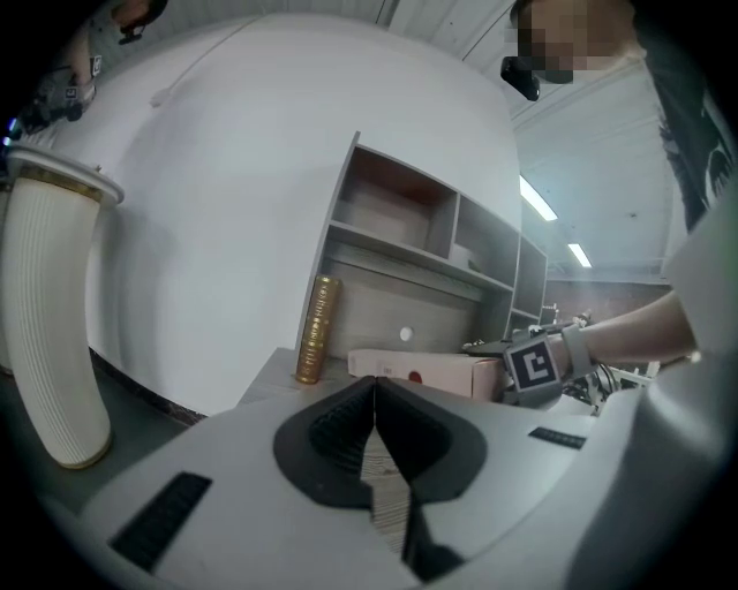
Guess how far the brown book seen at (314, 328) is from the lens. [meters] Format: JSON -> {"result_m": 0.321}
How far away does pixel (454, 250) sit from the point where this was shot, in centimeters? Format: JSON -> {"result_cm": 57.1}
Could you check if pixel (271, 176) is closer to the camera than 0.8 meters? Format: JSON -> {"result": true}
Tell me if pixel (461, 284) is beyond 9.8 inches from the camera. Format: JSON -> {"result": true}
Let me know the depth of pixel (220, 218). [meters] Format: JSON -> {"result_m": 0.387}
